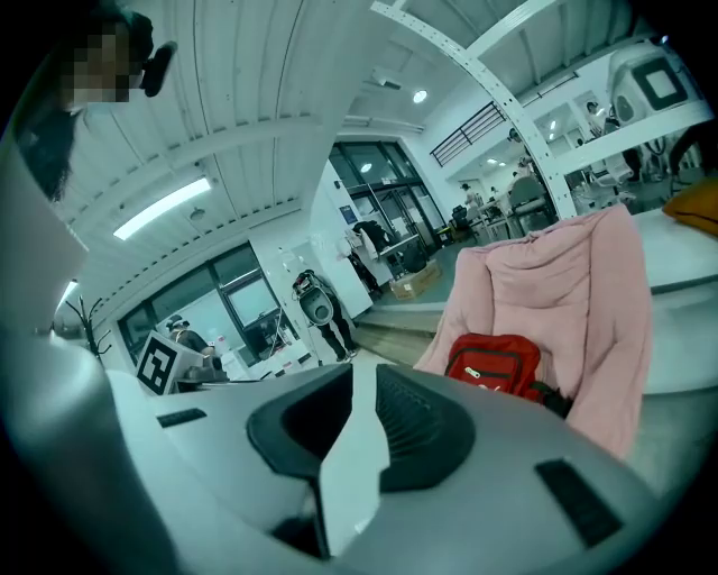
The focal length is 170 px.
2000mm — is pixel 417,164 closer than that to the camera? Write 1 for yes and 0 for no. 0
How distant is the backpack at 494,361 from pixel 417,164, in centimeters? approx 617.5cm
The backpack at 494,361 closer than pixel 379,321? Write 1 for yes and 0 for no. 1
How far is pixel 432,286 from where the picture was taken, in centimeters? Its depth is about 227.2cm.
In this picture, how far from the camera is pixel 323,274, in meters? Pixel 323,274 sits about 2.855m away.
